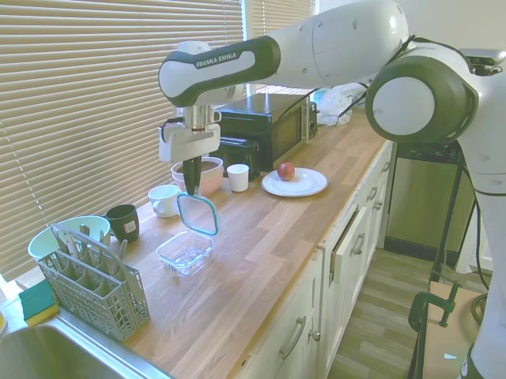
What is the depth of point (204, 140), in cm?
77.0
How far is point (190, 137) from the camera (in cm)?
72.5
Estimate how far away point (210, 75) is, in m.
0.523
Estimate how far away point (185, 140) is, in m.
0.709
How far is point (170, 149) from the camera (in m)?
0.668
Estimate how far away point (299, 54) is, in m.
0.464
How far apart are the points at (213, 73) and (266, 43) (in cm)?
10.5
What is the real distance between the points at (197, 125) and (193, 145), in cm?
5.3
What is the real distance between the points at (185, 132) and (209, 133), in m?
0.098
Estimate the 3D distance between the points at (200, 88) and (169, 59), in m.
0.083
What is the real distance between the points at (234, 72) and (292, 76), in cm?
9.4
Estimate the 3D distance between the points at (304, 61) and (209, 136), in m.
0.376
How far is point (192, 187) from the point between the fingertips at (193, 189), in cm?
1.6
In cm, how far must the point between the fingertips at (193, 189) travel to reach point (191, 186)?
1.7
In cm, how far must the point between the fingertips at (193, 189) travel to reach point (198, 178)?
3.4
